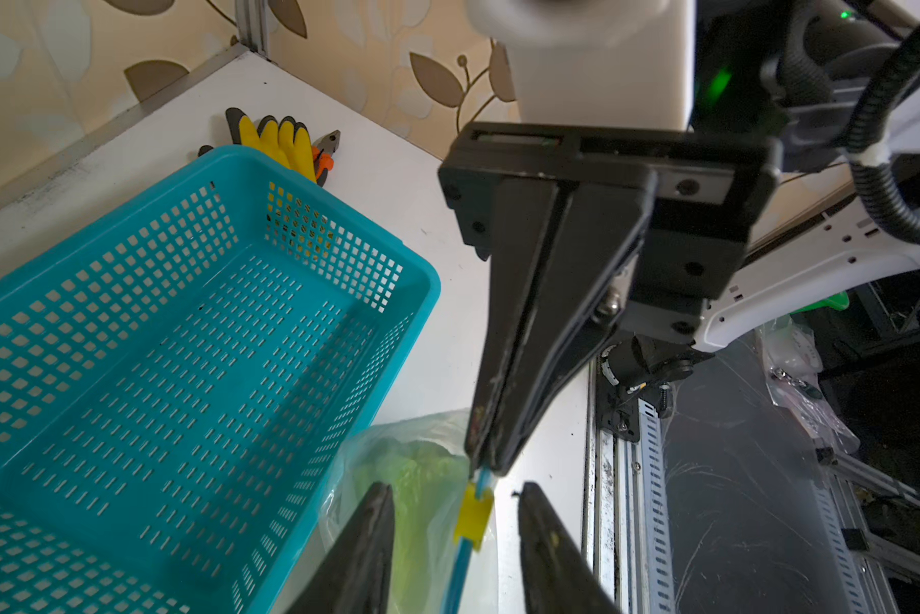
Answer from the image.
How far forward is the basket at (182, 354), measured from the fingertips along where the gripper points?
221 millimetres

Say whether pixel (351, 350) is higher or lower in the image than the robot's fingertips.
higher

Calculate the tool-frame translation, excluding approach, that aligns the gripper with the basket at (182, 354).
272 millimetres left; 106 millimetres down

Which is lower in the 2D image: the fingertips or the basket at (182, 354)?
the fingertips

